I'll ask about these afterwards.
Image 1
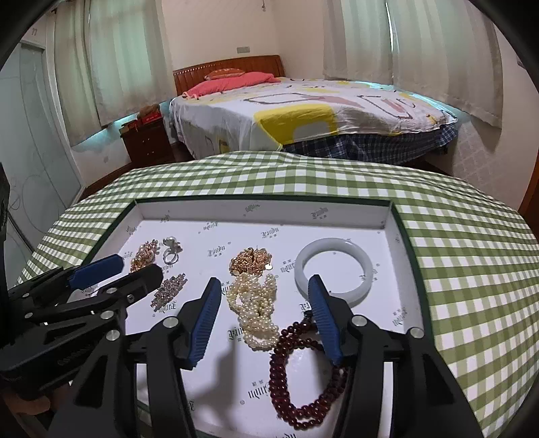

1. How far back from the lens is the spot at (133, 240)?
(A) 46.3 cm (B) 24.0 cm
B
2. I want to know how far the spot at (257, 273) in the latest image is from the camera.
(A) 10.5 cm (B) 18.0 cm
B
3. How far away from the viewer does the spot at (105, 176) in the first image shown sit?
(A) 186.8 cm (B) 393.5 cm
A
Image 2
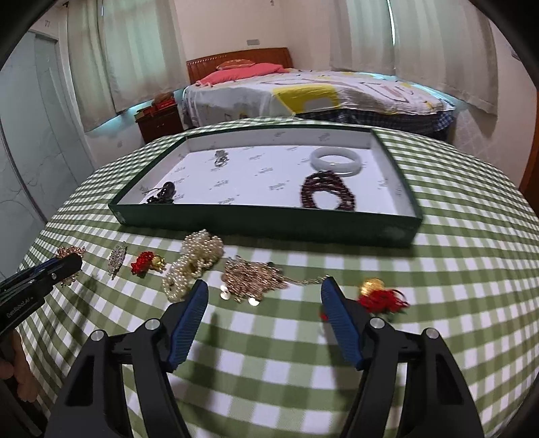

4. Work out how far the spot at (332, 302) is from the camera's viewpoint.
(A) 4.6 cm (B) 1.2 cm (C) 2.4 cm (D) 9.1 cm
D
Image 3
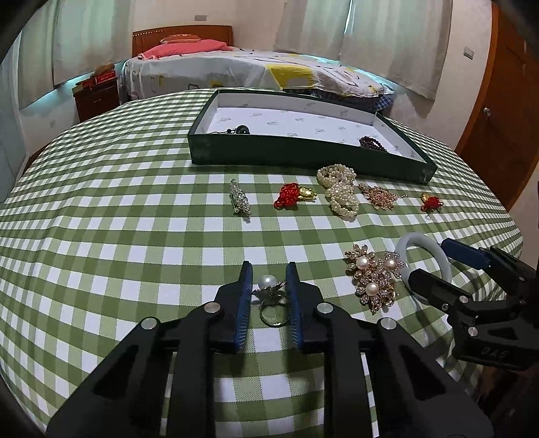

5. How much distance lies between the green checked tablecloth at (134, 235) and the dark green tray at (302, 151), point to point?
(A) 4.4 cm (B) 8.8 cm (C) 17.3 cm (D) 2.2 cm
C
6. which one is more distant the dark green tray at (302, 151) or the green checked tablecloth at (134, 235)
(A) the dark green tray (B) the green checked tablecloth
A
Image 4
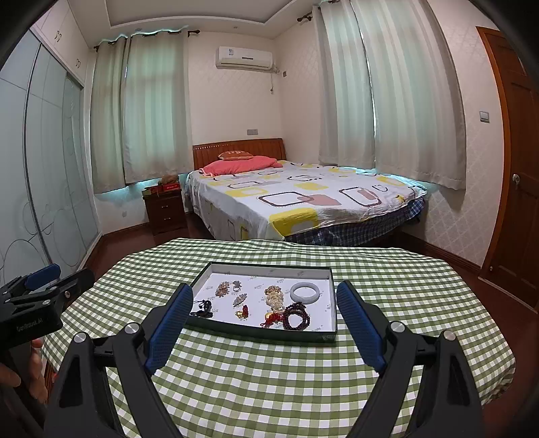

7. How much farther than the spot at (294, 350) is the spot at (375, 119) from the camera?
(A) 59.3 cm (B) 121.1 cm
B
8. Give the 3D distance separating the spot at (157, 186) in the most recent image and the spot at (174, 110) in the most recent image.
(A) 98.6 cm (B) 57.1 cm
A
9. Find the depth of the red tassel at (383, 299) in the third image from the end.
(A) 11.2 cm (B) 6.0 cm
A
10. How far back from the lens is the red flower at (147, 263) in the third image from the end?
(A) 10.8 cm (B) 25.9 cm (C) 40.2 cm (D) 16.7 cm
D
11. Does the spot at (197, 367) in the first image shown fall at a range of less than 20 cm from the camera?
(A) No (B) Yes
B
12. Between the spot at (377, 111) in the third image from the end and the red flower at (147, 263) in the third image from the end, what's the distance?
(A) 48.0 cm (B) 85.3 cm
B
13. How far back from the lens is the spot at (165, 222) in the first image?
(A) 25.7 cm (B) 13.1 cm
A
